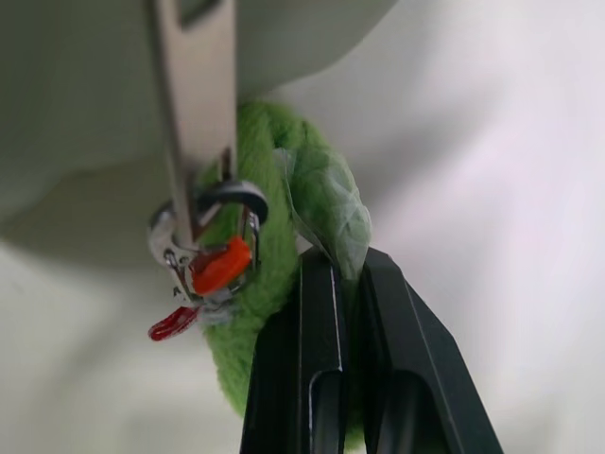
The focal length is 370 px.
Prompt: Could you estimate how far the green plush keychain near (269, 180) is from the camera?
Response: 3 inches

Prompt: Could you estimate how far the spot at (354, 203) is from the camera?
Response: 3 inches

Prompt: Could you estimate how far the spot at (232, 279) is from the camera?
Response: 3 inches

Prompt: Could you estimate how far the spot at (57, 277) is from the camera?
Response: 4 inches

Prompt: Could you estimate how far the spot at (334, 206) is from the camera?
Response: 3 inches

